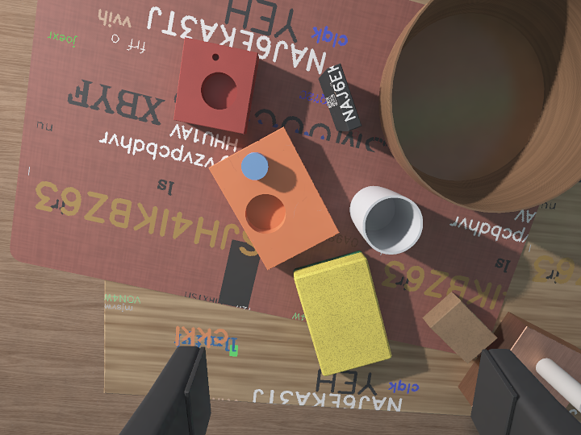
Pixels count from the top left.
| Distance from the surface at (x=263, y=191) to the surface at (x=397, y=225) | 13 centimeters |
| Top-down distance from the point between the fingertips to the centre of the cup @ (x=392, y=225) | 8 centimeters |
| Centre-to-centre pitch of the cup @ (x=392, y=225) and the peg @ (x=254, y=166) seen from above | 12 centimeters |
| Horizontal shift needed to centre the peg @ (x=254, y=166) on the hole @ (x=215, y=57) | 10 centimeters |
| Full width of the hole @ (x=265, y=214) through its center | 4 centimeters |
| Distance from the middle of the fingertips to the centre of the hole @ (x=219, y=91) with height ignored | 11 centimeters |
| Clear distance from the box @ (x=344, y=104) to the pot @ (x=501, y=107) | 2 centimeters |
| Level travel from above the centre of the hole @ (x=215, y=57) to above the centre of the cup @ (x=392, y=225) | 20 centimeters |
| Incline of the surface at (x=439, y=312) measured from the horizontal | 89° |
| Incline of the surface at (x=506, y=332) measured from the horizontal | 90° |
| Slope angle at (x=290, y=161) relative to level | 0° |
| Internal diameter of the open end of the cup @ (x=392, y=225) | 5 centimeters |
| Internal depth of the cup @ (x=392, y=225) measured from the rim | 7 centimeters |
